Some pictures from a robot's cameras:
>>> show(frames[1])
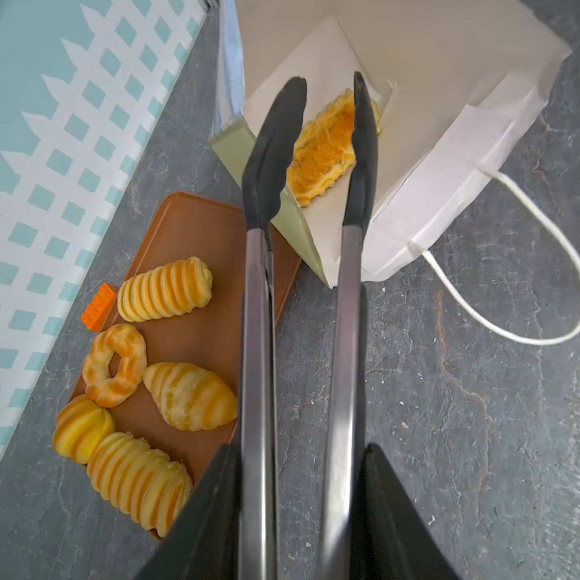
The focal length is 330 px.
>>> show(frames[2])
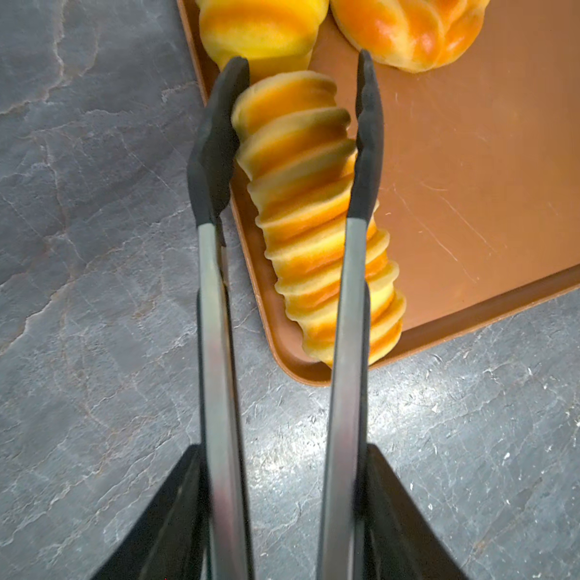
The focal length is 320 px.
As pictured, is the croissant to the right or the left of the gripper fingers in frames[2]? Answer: Right
